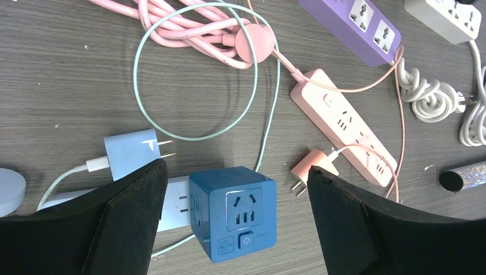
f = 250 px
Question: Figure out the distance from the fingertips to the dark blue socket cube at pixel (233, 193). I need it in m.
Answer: 0.04 meters

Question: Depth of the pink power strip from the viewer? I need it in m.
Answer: 0.30 meters

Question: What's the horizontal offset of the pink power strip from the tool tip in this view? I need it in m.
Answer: 0.10 meters to the right

